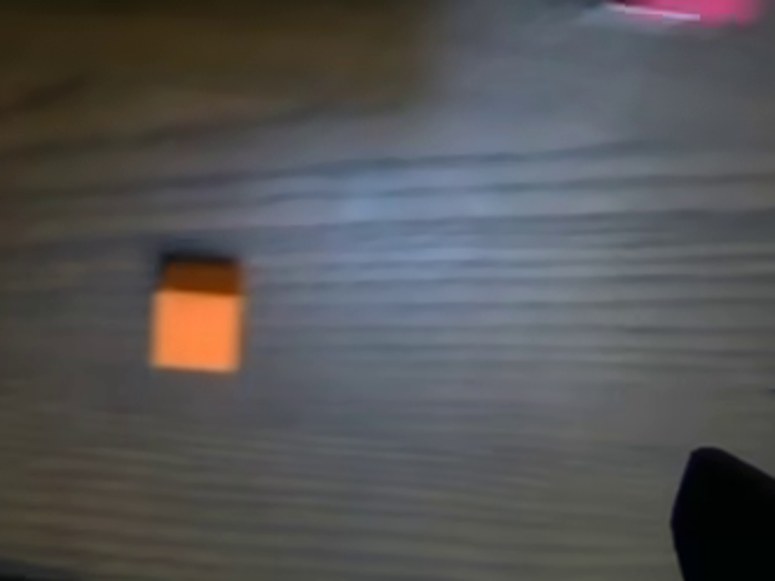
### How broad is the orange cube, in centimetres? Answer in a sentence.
The orange cube measures 2.8cm across.

